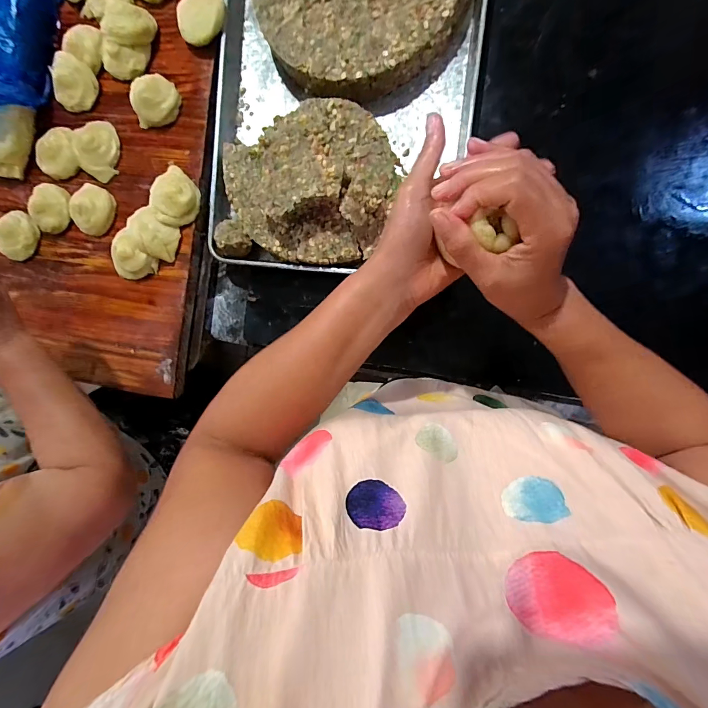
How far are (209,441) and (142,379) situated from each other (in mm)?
449

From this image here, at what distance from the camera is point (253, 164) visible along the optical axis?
0.570 metres

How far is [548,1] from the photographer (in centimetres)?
55.1

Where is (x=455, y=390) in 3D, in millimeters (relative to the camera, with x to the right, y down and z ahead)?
(119, 43, 423)

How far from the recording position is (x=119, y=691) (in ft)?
0.449

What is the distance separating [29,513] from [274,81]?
27.62 inches

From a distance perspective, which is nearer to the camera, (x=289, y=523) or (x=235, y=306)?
(x=289, y=523)

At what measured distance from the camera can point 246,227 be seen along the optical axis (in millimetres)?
581

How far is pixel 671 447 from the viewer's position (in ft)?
0.952

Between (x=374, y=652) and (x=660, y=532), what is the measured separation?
15.7 cm

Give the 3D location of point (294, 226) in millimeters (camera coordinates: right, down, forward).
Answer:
(-93, -197, 561)

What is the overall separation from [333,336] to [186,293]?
0.452 meters

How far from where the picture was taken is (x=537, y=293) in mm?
272

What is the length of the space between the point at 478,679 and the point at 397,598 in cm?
4.3

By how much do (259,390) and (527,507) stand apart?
206 millimetres

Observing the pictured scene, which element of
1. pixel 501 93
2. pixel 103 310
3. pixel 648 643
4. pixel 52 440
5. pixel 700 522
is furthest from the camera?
pixel 103 310

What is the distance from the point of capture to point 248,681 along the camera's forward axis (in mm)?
136

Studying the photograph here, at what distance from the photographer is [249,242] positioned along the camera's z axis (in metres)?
0.589

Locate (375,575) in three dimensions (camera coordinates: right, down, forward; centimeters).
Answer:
(1.1, 10.7, 17.5)

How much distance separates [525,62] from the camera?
0.574 meters

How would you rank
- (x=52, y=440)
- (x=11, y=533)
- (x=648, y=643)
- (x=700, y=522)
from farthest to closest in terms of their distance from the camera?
1. (x=52, y=440)
2. (x=11, y=533)
3. (x=700, y=522)
4. (x=648, y=643)

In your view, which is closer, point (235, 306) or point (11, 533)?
point (11, 533)
